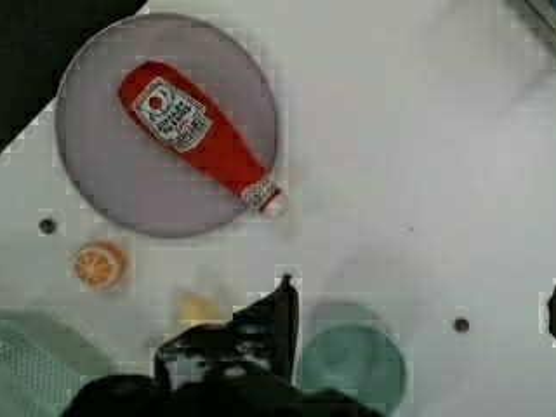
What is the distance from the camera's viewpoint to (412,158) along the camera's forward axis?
0.532 meters

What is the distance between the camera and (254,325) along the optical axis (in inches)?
4.92

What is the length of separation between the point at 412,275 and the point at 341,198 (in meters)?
0.106

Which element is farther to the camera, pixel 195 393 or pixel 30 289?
pixel 30 289

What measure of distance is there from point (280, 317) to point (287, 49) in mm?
447

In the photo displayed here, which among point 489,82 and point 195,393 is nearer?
point 195,393

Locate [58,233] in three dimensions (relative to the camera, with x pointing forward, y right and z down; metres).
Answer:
(0.569, -0.224, 0.026)

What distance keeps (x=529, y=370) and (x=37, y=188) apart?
529mm

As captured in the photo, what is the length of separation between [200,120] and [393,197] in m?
0.204

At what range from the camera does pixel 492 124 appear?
0.526 metres

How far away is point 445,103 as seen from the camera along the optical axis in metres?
0.528

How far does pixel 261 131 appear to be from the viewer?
0.537m

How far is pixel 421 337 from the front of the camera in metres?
0.534

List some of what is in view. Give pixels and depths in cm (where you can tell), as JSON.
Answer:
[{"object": "ketchup", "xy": [198, 134], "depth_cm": 51.0}, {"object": "plate", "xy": [106, 186]}]

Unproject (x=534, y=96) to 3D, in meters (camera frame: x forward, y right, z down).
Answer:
(0.523, 0.258, -0.113)

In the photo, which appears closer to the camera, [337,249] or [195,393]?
[195,393]

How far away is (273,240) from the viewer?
0.544 meters

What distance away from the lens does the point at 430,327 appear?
0.533 meters
